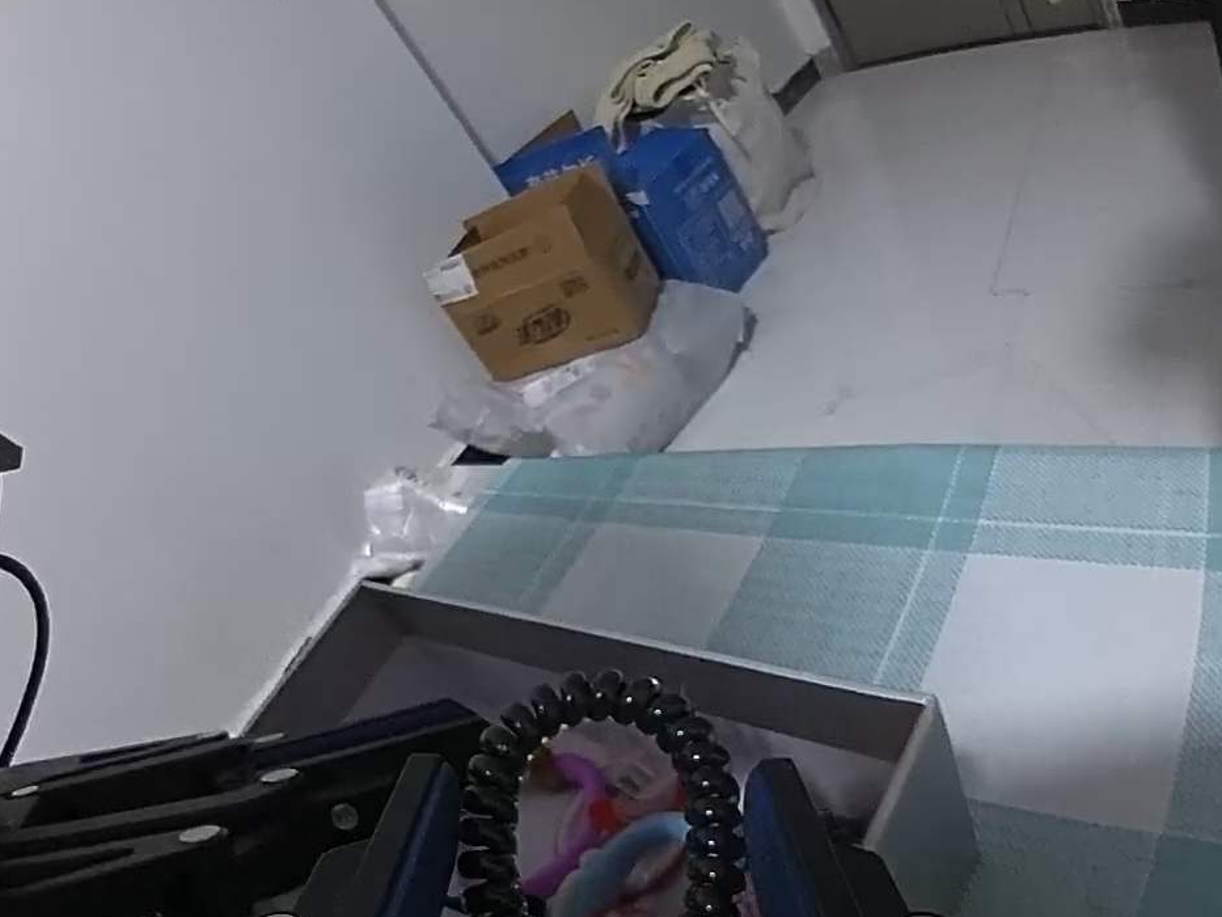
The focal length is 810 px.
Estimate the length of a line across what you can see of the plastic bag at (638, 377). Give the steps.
Real size: about 42.6 cm
Endpoints: (492, 450), (748, 324)
Apparent size = sqrt((748 - 492)^2 + (450 - 324)^2) = 285 px
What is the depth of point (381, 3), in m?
1.049
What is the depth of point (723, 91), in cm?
124.2
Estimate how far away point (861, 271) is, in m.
1.194
